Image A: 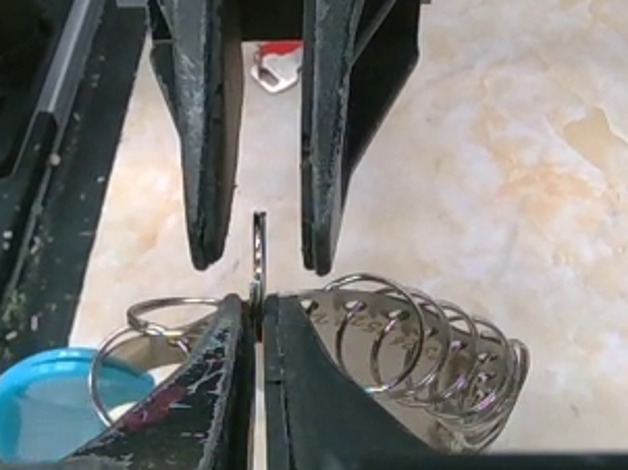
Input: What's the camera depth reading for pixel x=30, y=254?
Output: 0.405 m
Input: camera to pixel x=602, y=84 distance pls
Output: 0.432 m
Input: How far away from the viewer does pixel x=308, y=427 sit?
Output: 0.087 m
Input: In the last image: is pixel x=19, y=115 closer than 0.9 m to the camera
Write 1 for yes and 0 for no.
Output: 1
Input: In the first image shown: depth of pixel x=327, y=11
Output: 0.141 m
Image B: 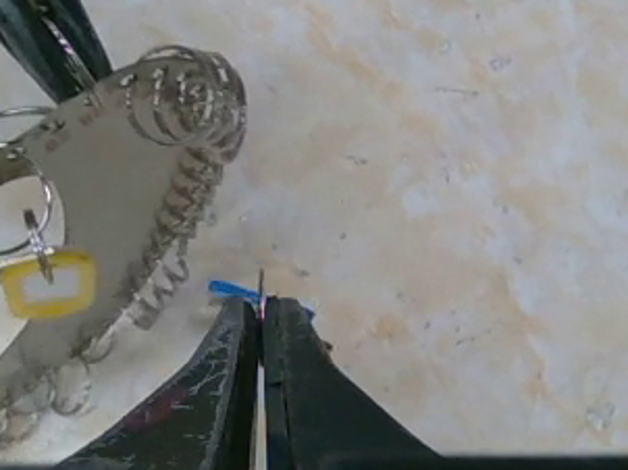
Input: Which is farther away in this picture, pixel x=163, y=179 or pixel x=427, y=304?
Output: pixel x=427, y=304
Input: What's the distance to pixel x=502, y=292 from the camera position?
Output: 0.329 m
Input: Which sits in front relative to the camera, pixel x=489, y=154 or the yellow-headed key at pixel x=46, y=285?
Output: the yellow-headed key at pixel x=46, y=285
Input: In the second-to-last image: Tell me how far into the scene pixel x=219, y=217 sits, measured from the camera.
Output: 0.144 m
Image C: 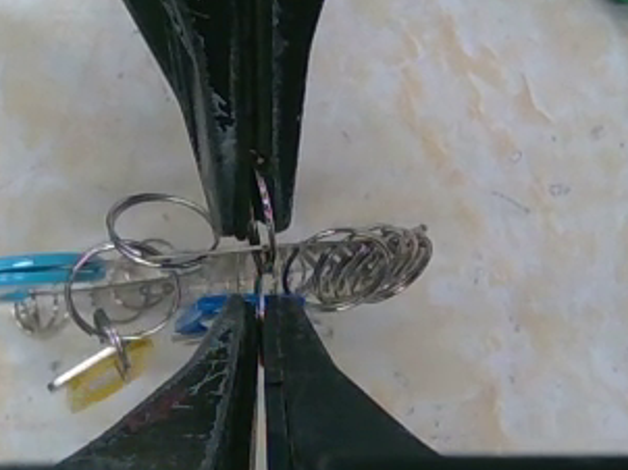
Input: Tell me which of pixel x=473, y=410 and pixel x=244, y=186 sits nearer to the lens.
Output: pixel x=244, y=186
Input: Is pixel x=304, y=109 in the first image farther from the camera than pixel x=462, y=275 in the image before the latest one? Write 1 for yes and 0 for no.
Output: 0
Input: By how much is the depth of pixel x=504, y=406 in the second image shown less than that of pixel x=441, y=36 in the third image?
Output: 0.059 m
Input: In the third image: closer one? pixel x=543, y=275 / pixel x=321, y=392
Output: pixel x=321, y=392
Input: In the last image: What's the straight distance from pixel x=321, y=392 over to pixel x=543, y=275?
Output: 0.282 m
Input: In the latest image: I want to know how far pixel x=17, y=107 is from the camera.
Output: 0.316 m
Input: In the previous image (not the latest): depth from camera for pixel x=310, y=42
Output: 0.353 m
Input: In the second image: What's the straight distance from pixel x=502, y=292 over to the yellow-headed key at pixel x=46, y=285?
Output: 0.199 m
